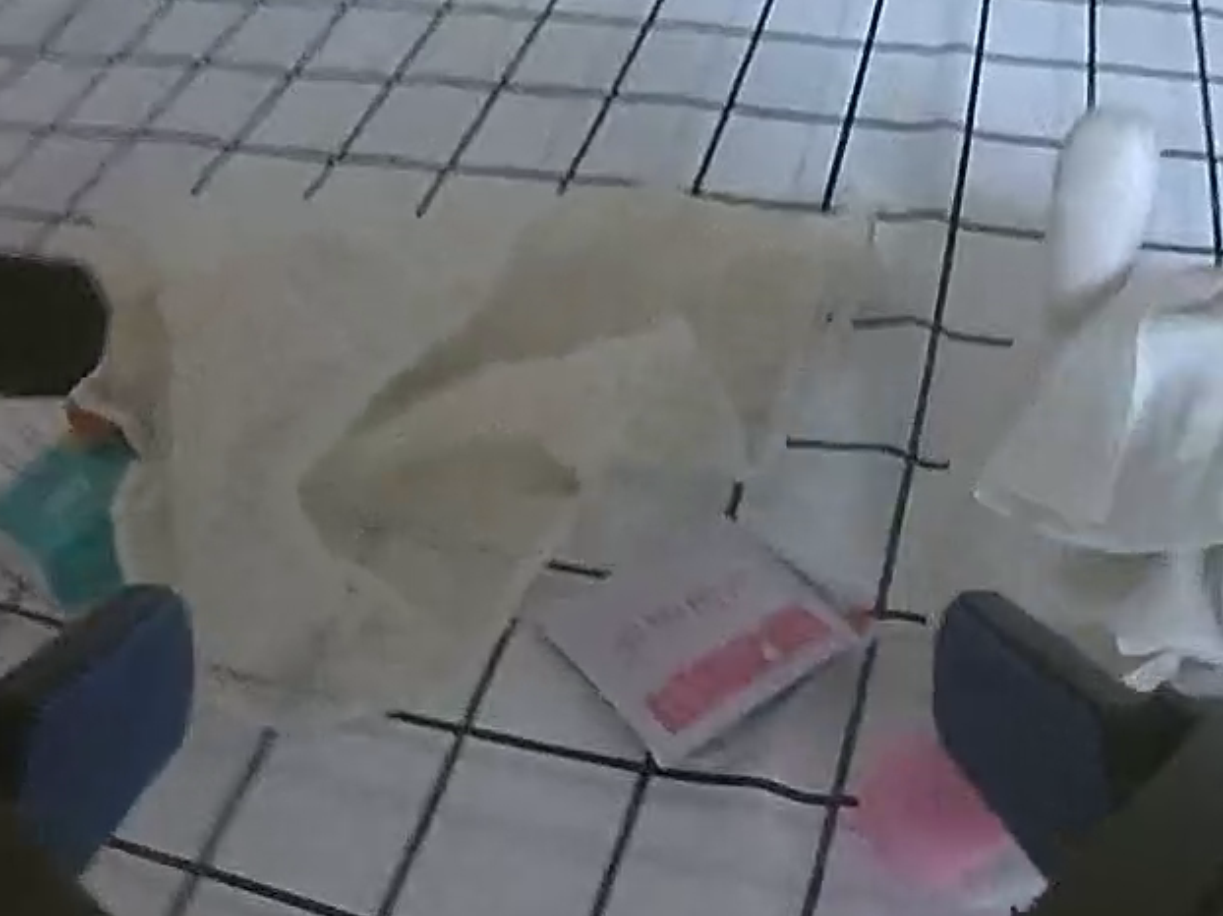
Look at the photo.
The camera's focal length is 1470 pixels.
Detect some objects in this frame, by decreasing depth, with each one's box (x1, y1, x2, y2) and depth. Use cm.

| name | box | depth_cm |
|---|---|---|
| white cloth | [81, 189, 869, 714] | 32.2 |
| pink and white packet | [537, 521, 865, 765] | 29.9 |
| pink round object | [851, 733, 1013, 894] | 24.8 |

